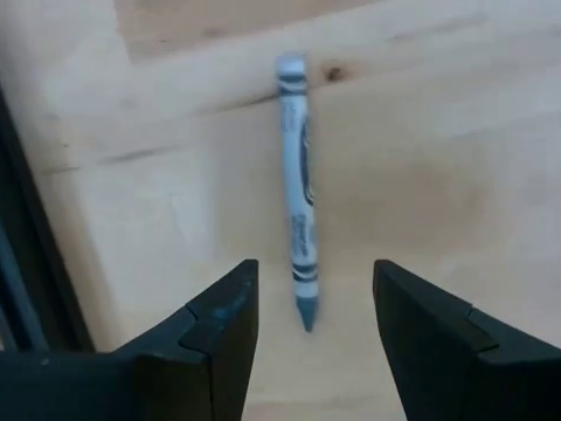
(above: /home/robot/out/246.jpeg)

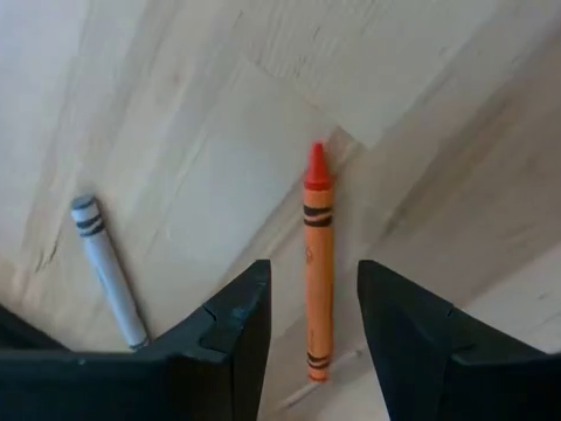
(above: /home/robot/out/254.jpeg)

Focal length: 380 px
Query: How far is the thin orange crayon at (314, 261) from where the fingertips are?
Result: 0.9 cm
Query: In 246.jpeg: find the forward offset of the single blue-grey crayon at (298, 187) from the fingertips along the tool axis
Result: 1.7 cm
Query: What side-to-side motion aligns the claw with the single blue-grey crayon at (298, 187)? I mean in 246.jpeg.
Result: Left: 0.6 cm
